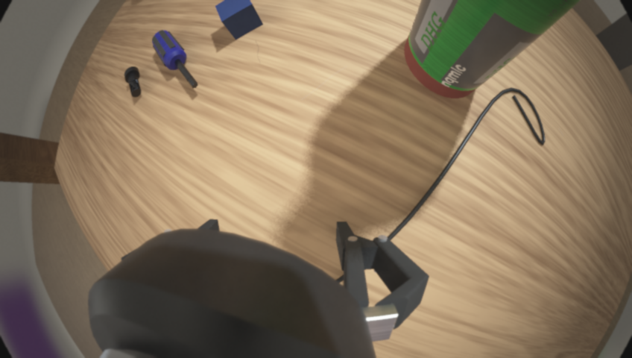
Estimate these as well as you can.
Question: How far from the camera would you say the block at (238,16) is in millimetres? No need to be exact. Write numbers in words.
Answer: one hundred thirty millimetres

Question: how far away is the bolt at (133,80) from the block at (238,16)
Use millimetres. No need to be exact. Write numbers in words.
Answer: one hundred thirty-four millimetres

Question: So how far away from us is the screwdriver at (172,54) in this picture in millimetres? No need to be exact. Write numbers in words.
Answer: one hundred forty millimetres

Question: How far into the scene is pixel (361,279), counting from the camera in millimetres? No need to be exact. Write numbers in words.
Answer: seventy-two millimetres

Question: what depth is the bolt at (133,80) at
Use millimetres. No need to be exact. Write numbers in words.
Answer: one hundred fifty-five millimetres

Question: Depth to pixel (486,338), please. Use millimetres. No need to be exact. Write numbers in words.
Answer: one hundred fifteen millimetres

Question: checking depth order, pixel (389,136) or pixel (139,95) nearer the camera?
Answer: pixel (389,136)

Question: Determine whether pixel (104,196) is positioned at a distance of less than 80 millimetres from the camera.
Answer: no

